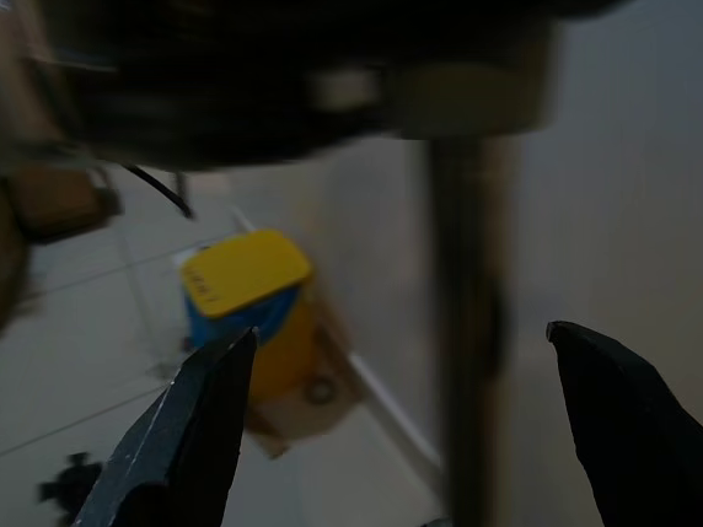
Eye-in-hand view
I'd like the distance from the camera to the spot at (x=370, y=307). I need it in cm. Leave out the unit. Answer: 83.7
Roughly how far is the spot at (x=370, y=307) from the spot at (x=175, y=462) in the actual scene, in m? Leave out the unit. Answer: 0.772
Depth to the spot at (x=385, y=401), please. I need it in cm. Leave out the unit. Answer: 88.3
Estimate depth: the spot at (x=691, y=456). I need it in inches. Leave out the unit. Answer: 2.7
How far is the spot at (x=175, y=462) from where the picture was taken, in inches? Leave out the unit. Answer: 2.7
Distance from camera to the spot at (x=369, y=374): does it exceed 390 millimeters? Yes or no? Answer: Yes
